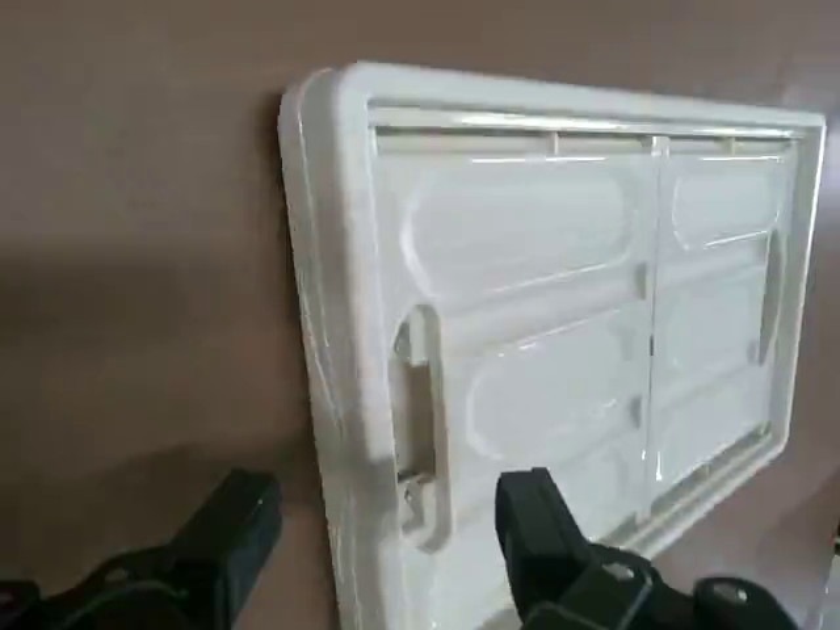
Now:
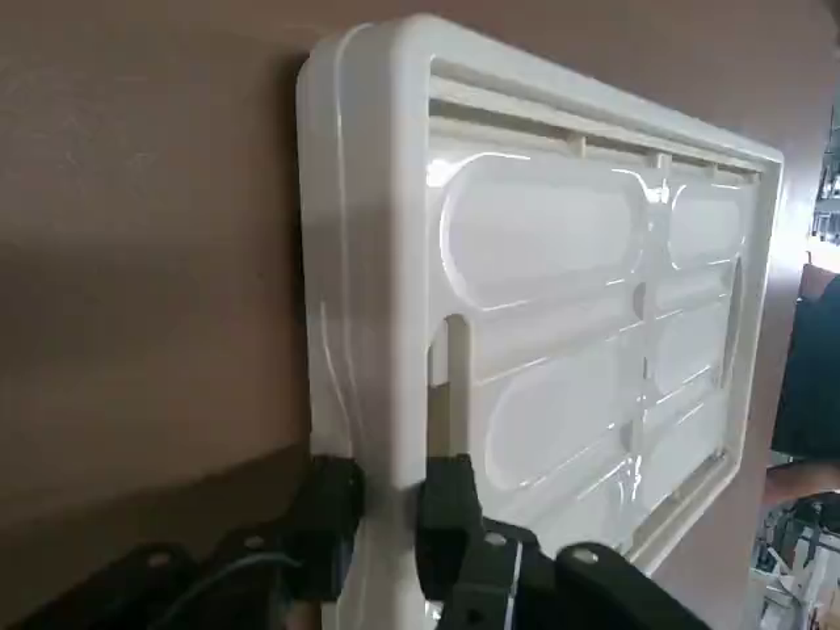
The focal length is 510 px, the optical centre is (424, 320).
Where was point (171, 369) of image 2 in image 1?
[189, 356]
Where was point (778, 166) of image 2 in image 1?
[819, 129]
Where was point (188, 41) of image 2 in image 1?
[184, 102]
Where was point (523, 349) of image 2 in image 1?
[500, 332]
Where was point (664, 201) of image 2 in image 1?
[664, 183]
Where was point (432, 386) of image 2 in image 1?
[412, 366]
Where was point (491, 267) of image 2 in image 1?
[459, 261]
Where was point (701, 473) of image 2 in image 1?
[737, 449]
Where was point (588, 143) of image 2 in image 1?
[564, 137]
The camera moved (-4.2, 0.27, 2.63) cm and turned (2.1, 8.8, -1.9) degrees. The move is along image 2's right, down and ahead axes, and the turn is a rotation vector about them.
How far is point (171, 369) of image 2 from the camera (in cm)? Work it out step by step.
Same point in image 1: (189, 356)
Lens distortion: small
With the camera's turn undone = (189, 356) rotated by (-2.1, -8.8, 1.9) degrees = (83, 369)
Disparity in x = 83 − 171 = -88 px
Pixels from centre = 83 − 424 = -341 px
Depth = (focal length × move right − pixels from centre × move ahead) ÷ disparity = (510 × (-4.2) − (-341) × 2.63) ÷ (-88) = (-2142 − (-896.83)) ÷ (-88) = -1245.17 ÷ (-88) = 14.1 cm
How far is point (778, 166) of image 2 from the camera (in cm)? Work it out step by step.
Same point in image 1: (819, 129)
Lens distortion: small
With the camera's turn undone = (819, 129) rotated by (-2.1, -8.8, 1.9) degrees = (708, 178)
Disparity in x = 708 − 778 = -70 px
Pixels from centre = 708 − 424 = 284 px
Depth = (focal length × move right − pixels from centre × move ahead) ÷ disparity = (510 × (-4.2) − 284 × 2.63) ÷ (-70) = (-2142 − 746.92) ÷ (-70) = -2888.92 ÷ (-70) = 41.3 cm
